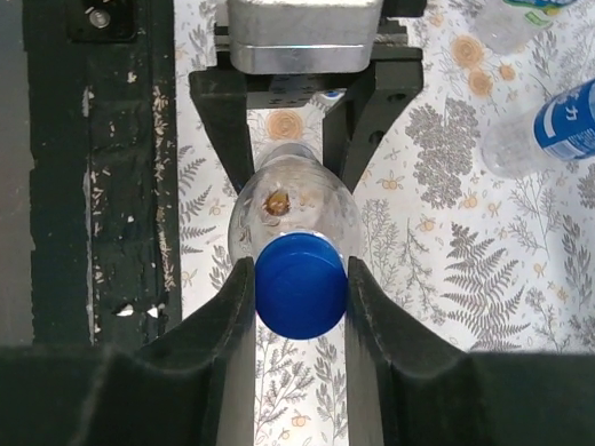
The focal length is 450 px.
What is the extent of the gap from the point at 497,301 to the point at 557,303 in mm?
76

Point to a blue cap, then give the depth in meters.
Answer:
(301, 291), 0.131 meters

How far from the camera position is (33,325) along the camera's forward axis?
0.443 metres

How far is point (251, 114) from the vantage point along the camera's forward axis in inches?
19.02

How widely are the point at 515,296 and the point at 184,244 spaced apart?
0.370 m

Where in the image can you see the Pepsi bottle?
(288, 199)

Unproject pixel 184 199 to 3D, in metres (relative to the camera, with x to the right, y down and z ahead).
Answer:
(-0.116, -0.024, 0.468)

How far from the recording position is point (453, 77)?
514 mm

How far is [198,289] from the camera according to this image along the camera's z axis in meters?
0.462

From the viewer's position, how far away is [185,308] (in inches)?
18.08

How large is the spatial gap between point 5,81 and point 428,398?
53.9 cm

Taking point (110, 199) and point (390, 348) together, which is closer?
point (390, 348)

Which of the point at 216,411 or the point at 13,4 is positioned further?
the point at 13,4

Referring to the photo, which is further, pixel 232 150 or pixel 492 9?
pixel 492 9

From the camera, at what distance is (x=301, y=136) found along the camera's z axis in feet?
1.598

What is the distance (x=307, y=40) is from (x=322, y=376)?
0.407 metres

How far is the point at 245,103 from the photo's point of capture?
180 mm

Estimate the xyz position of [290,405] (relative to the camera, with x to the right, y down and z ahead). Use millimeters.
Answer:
(-7, 187, 465)

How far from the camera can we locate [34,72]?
46.0 centimetres
